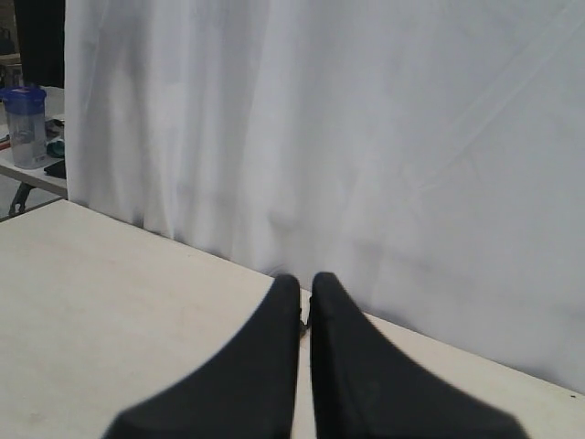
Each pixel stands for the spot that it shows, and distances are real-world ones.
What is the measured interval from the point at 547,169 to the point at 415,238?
0.637ft

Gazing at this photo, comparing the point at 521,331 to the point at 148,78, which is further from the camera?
the point at 148,78

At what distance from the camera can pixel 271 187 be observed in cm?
74.1

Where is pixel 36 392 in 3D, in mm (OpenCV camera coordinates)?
(-293, 219, 521)

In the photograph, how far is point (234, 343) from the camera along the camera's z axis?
3.15 inches

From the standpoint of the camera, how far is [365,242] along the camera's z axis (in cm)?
70.7

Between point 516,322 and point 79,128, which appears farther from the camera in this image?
point 79,128

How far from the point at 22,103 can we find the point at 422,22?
3.244 feet

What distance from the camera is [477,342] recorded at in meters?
0.680

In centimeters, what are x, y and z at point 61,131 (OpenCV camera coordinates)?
(-69.0, -21.2, 136.6)

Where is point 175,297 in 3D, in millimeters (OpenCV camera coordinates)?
(-182, 151, 712)

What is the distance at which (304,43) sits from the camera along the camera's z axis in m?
0.634

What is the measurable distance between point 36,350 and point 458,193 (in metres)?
0.590

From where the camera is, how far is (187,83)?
2.432 ft

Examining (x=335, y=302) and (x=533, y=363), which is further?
(x=533, y=363)

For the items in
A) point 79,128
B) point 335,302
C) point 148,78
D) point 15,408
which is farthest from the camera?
point 79,128

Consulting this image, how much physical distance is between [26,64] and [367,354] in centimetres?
140.1

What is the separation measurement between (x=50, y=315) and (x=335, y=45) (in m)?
0.547

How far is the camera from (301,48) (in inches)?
25.13

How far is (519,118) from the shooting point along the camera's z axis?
1.832 feet

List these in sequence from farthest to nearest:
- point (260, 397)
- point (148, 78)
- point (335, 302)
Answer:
point (148, 78) → point (335, 302) → point (260, 397)

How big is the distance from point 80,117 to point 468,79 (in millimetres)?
709

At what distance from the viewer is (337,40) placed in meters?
0.614
